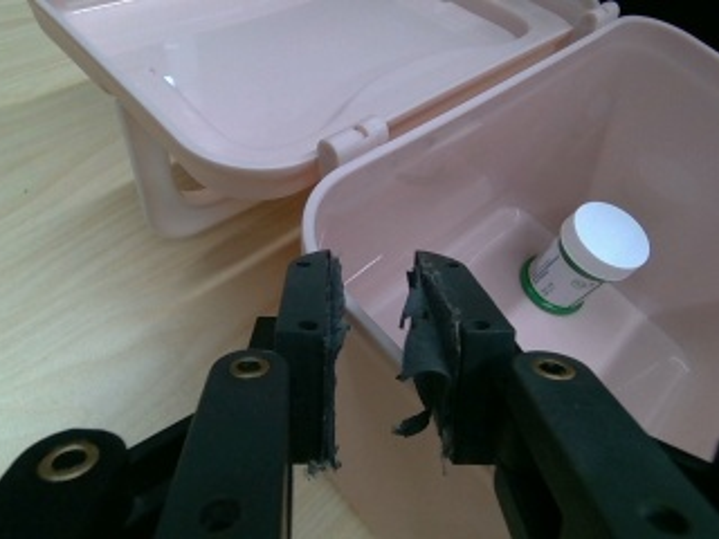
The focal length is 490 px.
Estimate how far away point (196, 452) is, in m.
0.06
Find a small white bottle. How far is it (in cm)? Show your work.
Position in the image: (598, 252)
Endpoints: (532, 301), (632, 218)
Apparent size = √((632 − 532)² + (301 − 218)²) = 130 px
True size ≈ 6.5 cm
Depth = focal length × true size / apparent size = 490 × 6.5 / 130 = 24.5 cm
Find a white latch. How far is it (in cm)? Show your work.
Position in the image: (358, 140)
Endpoints: (321, 159), (386, 123)
Apparent size = √((386 − 321)² + (159 − 123)²) = 74 px
True size ≈ 2.1 cm
Depth = focal length × true size / apparent size = 490 × 2.1 / 74 = 13.9 cm
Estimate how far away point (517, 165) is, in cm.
26.1
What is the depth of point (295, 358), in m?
0.07
